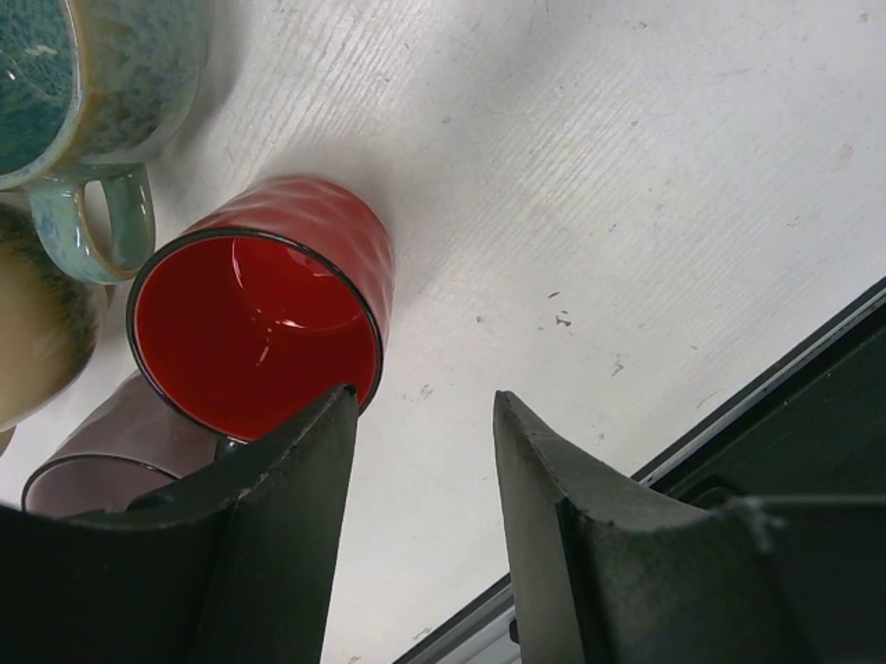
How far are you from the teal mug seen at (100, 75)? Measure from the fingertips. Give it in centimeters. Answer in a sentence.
The straight-line distance between the gripper tips and the teal mug seen at (100, 75) is 12.6 cm.
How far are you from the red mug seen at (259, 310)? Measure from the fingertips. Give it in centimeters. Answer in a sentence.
The straight-line distance between the gripper tips and the red mug seen at (259, 310) is 14.8 cm.
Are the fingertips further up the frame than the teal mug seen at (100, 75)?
No.
